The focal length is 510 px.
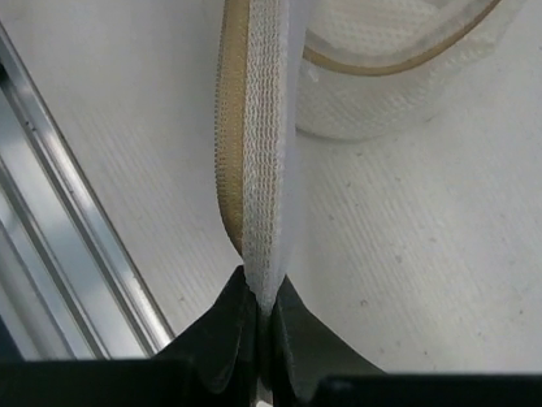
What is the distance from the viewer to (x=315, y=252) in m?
0.33

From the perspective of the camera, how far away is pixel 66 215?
32.5cm

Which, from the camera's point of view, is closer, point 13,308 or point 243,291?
point 243,291

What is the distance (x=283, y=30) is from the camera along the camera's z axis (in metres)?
0.11

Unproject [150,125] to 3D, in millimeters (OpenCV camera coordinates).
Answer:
(-78, -50, 329)

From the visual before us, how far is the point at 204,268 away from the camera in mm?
328

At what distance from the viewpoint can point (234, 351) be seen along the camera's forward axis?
3.24 inches

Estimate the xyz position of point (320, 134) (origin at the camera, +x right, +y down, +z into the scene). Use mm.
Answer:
(31, -43, 322)

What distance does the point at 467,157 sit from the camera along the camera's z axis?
0.33 meters

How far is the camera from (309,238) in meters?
0.33

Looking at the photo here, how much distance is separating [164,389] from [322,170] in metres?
0.30

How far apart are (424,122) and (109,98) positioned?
0.668 feet

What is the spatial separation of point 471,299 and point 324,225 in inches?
4.14

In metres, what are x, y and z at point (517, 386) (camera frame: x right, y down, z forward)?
(0.016, 0.012, 0.033)

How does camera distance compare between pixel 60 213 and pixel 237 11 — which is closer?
pixel 237 11

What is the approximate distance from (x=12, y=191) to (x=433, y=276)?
0.903ft

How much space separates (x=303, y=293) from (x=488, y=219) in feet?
0.42

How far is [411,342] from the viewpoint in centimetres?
32.7

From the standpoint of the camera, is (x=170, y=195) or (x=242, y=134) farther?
(x=170, y=195)

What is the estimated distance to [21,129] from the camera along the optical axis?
0.33m

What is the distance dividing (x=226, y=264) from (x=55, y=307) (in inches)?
4.42
